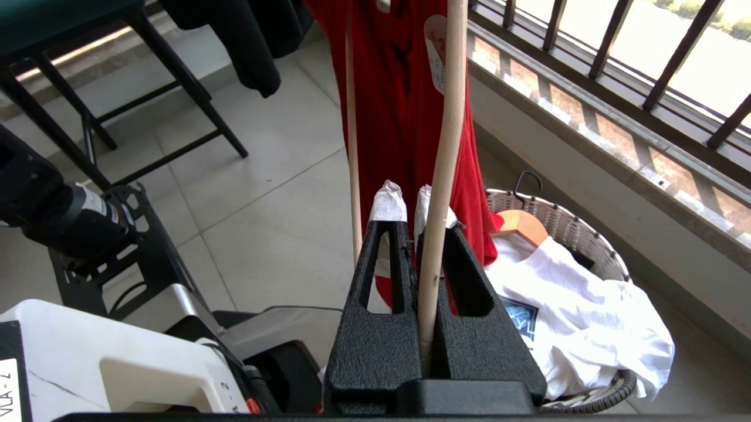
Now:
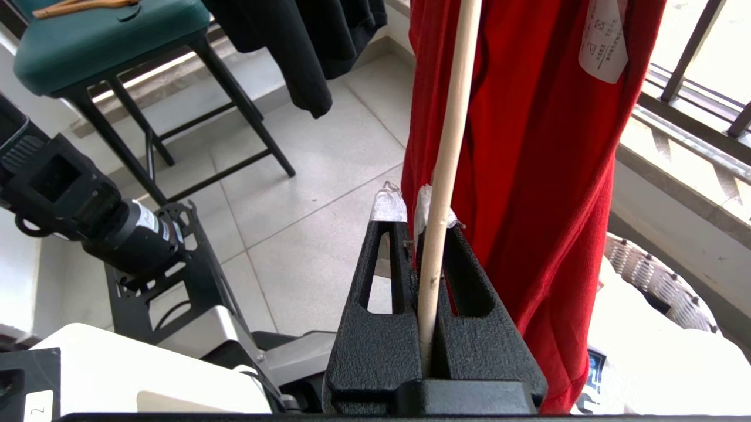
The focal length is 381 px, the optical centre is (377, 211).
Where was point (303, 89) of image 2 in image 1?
[250, 68]
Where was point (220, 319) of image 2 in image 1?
[178, 296]
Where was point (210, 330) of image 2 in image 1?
[168, 306]
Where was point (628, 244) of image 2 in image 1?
[558, 208]
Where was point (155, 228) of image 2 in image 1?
[102, 211]
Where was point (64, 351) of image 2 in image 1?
[23, 324]
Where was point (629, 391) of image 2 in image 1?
[557, 336]
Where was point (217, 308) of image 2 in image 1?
[174, 286]
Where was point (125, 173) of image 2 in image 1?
[63, 158]
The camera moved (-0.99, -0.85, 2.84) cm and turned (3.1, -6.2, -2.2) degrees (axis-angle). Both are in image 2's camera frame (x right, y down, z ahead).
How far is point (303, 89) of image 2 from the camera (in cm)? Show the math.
Same point in image 1: (250, 68)
Lens distortion: small
Corrected for the turn = (250, 68) rotated by (-3.1, 6.2, 2.2) degrees = (301, 91)
Shift in x = 301 - 303 = -2 px, too small to triangulate
Depth by eye ≈ 58.8 cm
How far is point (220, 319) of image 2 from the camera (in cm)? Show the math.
Same point in image 1: (178, 296)
Lens distortion: small
Corrected for the turn = (178, 296) rotated by (-3.1, 6.2, 2.2) degrees = (222, 306)
Shift in y = 306 - 319 = -13 px
Pixels from centre = 306 - 211 = 95 px
Depth = (focal length * move down - pixels from centre * move ahead) / shift = (381 * (-0.85) - 95 * 2.84) / (-13) = (-323.85 - 269.8) / (-13) = -593.65 / (-13) = 45.7 cm
